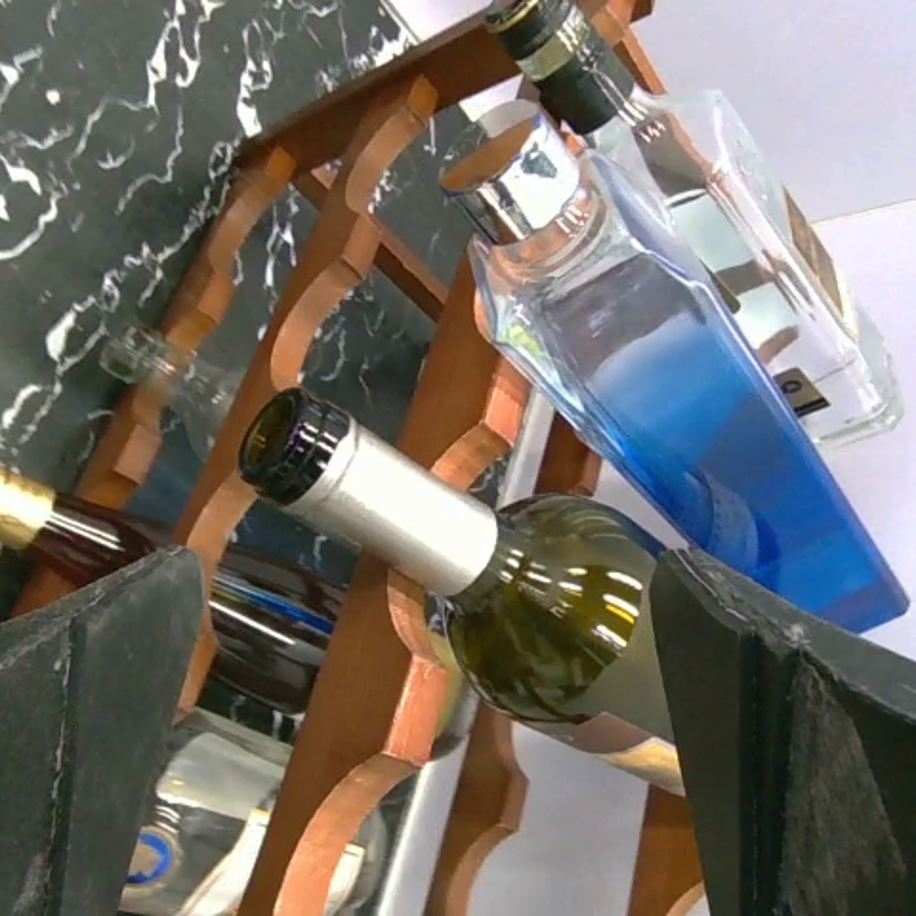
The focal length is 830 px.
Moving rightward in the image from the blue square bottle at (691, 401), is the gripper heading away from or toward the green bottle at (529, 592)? away from
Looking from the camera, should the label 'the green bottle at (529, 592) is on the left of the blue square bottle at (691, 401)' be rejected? no
